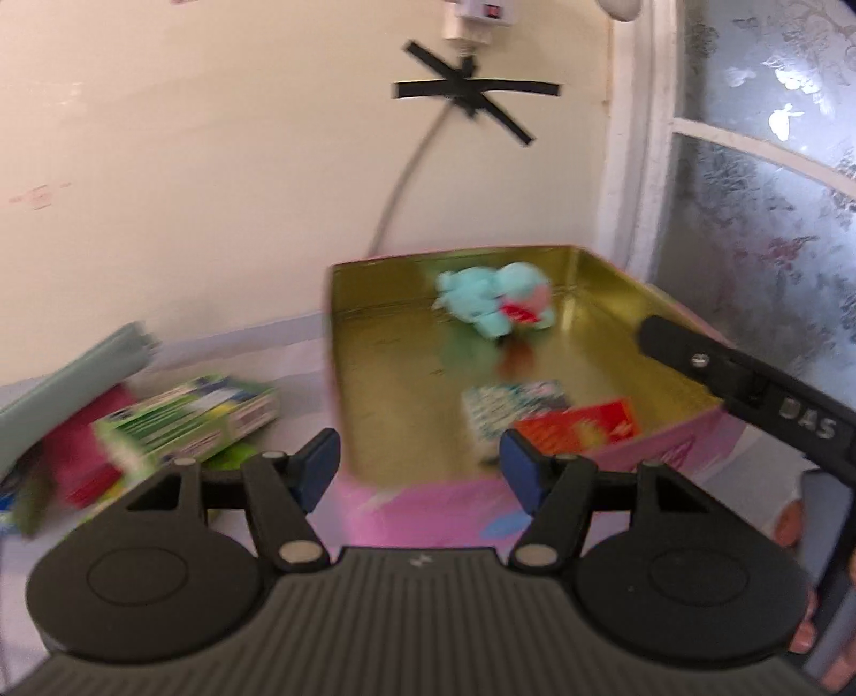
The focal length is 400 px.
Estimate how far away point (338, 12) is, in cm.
27.5
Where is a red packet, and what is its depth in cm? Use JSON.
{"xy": [572, 431], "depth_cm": 20.7}
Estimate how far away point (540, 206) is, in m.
0.47
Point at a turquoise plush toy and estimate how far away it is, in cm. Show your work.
Pixel: (495, 300)
Edges: (445, 309), (550, 292)
Size in pixels = sqrt((550 - 445)^2 + (309 - 292)^2) = 106 px
Real size ≈ 9.7 cm
Distance = focal length * real size / size in pixels = 400 * 9.7 / 106 = 36.6 cm
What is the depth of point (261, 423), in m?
0.26
